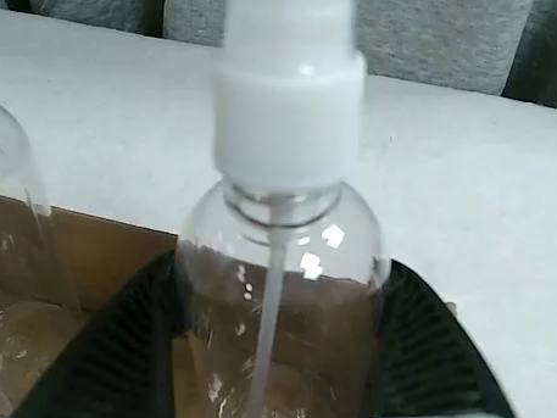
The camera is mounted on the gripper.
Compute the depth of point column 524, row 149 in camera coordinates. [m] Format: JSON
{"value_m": 0.259}
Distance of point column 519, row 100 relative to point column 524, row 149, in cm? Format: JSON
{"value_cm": 5.2}
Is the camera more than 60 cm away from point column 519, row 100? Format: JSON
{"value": false}
